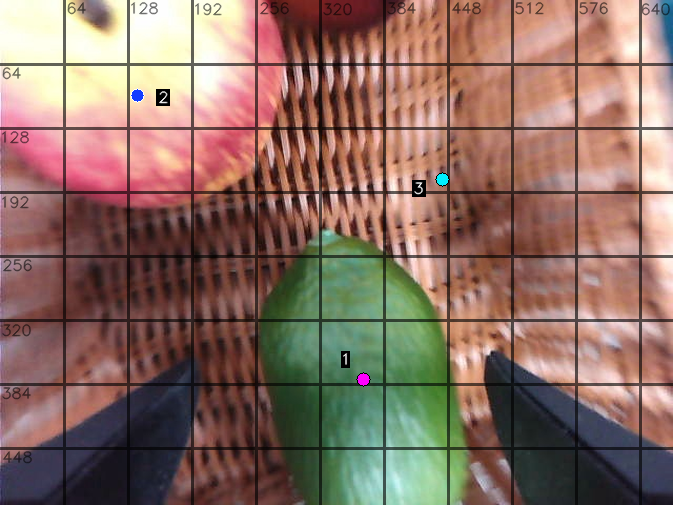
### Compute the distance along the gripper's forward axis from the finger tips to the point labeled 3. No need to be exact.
about 6 centimeters

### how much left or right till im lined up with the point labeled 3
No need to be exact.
3 centimeters right

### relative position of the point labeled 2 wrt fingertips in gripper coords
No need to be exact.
4 centimeters left; 7 centimeters up; 0 centimeters back

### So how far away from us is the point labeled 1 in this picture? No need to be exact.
about 11 centimeters

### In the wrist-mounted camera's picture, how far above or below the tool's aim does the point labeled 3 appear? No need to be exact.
4 centimeters up

